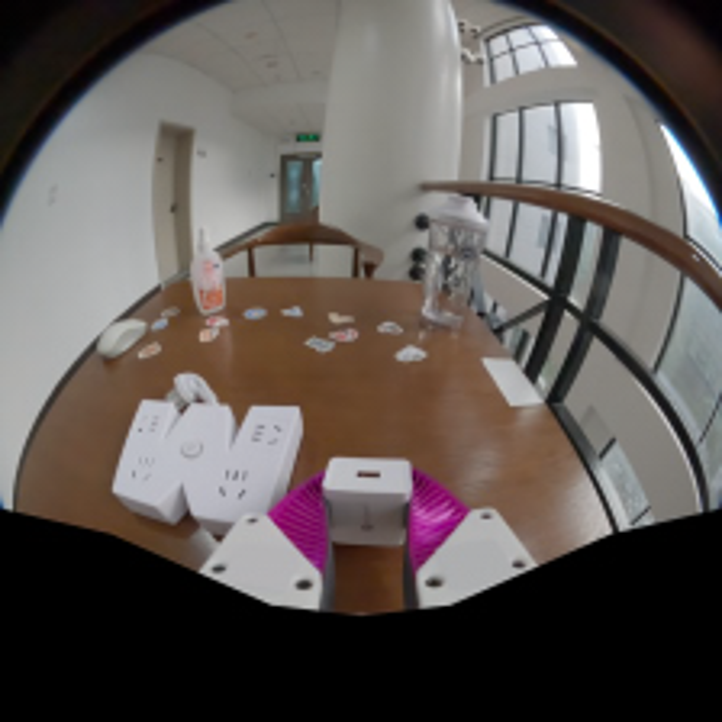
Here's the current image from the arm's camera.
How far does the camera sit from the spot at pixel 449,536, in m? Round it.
0.08 m
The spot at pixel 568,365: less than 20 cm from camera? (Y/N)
N
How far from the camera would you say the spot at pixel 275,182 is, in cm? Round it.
564 cm
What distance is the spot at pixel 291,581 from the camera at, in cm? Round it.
6 cm
